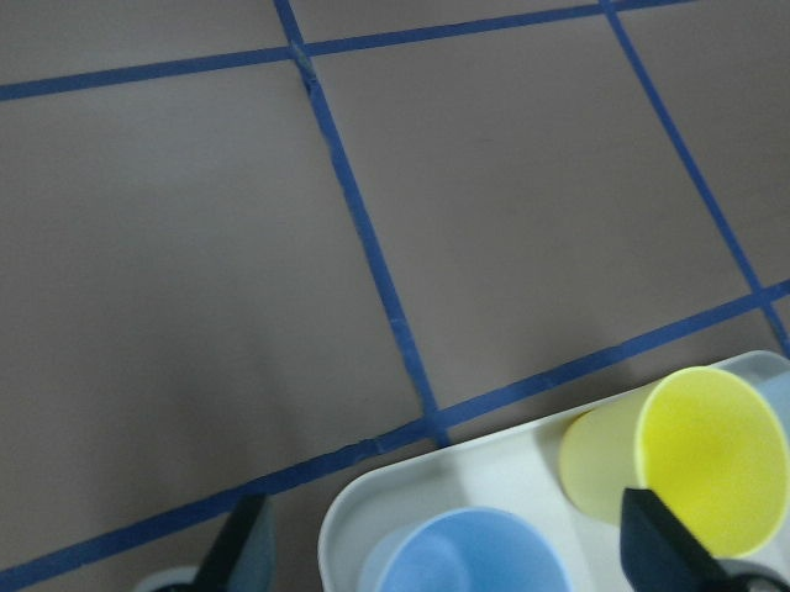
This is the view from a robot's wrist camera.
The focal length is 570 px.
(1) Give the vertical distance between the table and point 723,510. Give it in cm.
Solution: 6.3 centimetres
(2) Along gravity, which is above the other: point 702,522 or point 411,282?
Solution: point 702,522
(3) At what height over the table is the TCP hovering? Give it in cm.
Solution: 12.8 centimetres
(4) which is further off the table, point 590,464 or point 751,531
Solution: point 751,531
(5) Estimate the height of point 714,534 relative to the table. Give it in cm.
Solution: 6.6 centimetres
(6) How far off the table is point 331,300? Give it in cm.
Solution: 0.0 centimetres
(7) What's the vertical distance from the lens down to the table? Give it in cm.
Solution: 29.1 centimetres
